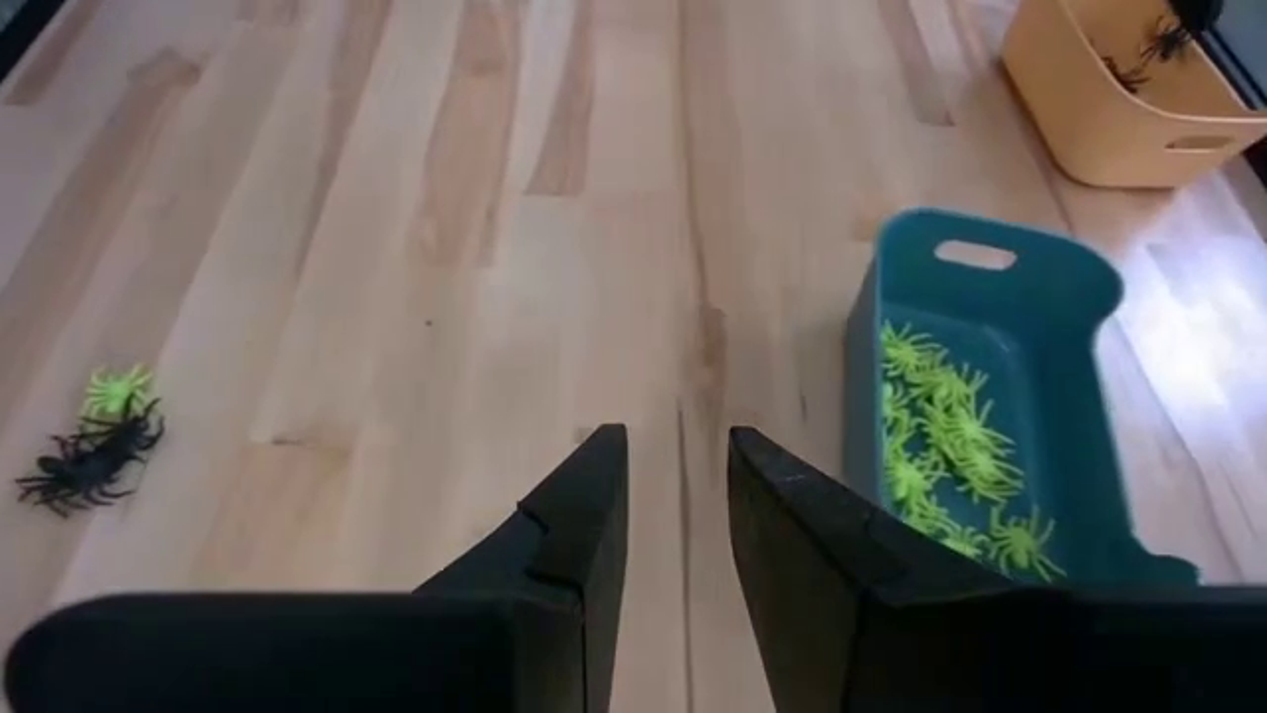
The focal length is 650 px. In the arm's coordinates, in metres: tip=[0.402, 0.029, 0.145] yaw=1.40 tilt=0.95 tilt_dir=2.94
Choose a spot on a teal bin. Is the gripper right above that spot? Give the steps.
Teal bin: pixel (988, 298)
Spot straight below the gripper: (639, 635)
Gap right in the image ≈ 0.159 m
Gap up in the image ≈ 0.140 m
Image right, in the arm's axes = (cos(yaw), sin(yaw)) = (cos(1.40), sin(1.40)) = (0.170, 0.985)
Image up, in the arm's axes = (-sin(yaw), cos(yaw)) = (-0.985, 0.170)
Move = gap right · image right + gap up · image up = 0.159 · (0.170, 0.985) + 0.140 · (-0.985, 0.170) = (-0.111, 0.180) m
Goal = tip + move = (0.402, 0.029) + (-0.111, 0.180) = (0.291, 0.209) m
Length of the move = √((-0.111)² + 0.180²) = 0.211 m
Lined up (within 0.02 m)? 0.211 ≥ 0.02, so no
